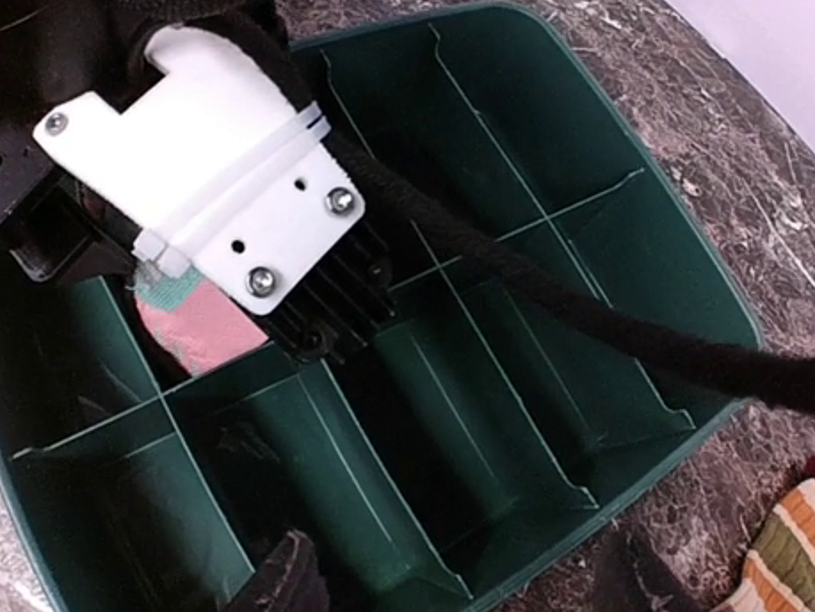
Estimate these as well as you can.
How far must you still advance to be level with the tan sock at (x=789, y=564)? 0.143 meters
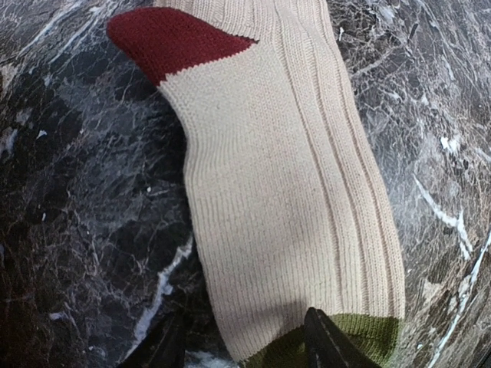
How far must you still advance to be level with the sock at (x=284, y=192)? 0.023 meters
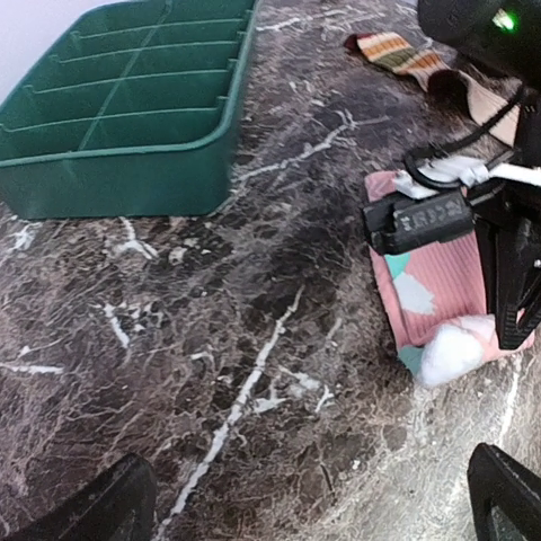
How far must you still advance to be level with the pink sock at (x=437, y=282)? 0.169 meters
